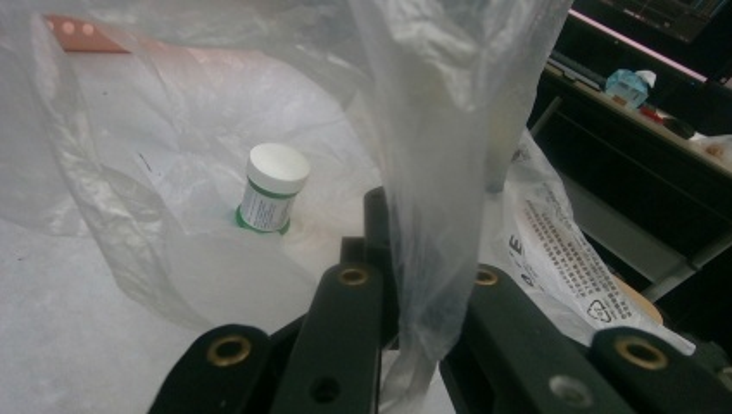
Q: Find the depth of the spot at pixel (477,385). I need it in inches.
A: 2.6 inches
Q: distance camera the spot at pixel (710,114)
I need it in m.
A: 1.249 metres
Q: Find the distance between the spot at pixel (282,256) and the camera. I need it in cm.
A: 25.8 centimetres
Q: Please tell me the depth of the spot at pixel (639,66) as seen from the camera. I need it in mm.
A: 1302 millimetres
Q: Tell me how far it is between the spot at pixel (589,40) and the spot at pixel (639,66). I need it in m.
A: 0.205 metres
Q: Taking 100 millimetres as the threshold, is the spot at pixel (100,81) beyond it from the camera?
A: Yes
